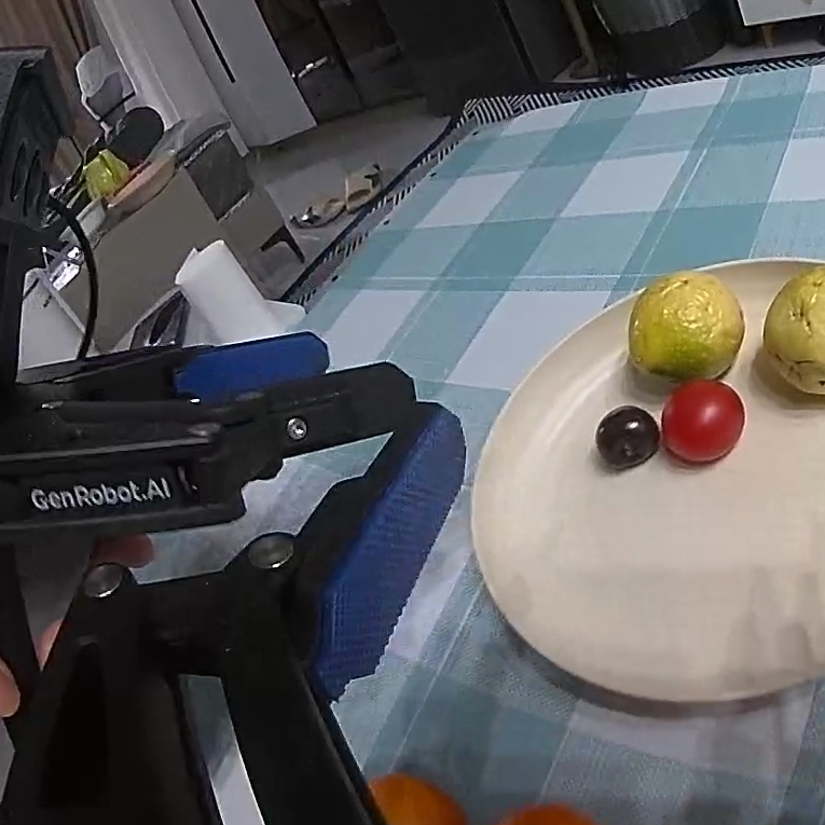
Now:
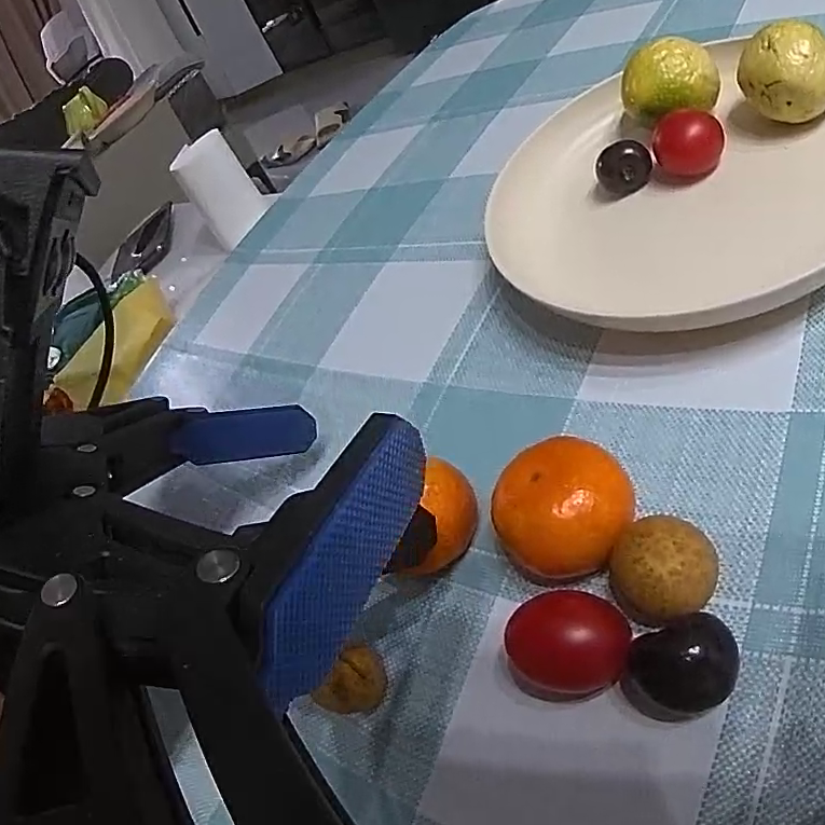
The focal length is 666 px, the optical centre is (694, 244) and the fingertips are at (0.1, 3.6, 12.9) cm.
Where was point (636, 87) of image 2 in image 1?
[644, 349]
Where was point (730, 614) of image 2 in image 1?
out of view
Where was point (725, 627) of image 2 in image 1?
out of view
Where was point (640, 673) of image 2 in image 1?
out of view
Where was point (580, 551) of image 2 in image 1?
out of view
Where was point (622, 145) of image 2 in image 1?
[626, 414]
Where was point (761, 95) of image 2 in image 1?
[790, 370]
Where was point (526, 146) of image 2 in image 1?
[520, 392]
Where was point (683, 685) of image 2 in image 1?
out of view
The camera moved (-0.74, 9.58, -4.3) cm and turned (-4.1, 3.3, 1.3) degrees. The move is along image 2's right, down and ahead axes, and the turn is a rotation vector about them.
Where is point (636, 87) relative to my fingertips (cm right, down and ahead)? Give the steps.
Match in image 1: (644, 349)
Lens distortion: small
With the camera's turn undone = (644, 349) rotated by (4.1, -3.3, -1.3) degrees = (608, 303)
Disparity in y = 303 - 87 = 216 px
Pixels from centre = 303 - 244 = 59 px
Depth = (focal length × move down - pixels from centre × move ahead) / disparity = (666 × 9.58 - 59 × (-4.3)) / 216 = (6380.28 - (-253.7)) / 216 = 6633.98 / 216 = 30.7 cm
Right of the camera ≈ -2.7 cm
Down from the camera ≈ -7.4 cm
From the fingertips = (right, down, depth) - fingertips = (-2.7, -7.4, 30.7) - (0.1, 3.6, 12.9) = (-2.8, -11.0, 17.8) cm
Is that point where the fingertips would close? no
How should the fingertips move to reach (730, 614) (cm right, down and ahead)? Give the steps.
Match in image 1: out of view, so can't triangulate
Estimated depth ≈ 15.6 cm
Right of the camera ≈ 1.0 cm
Down from the camera ≈ 9.8 cm
From the fingertips = (right, down, depth) - fingertips = (1.0, 9.8, 15.6) - (0.1, 3.6, 12.9) = (0.9, 6.2, 2.7) cm
Is that point where the fingertips would close? no
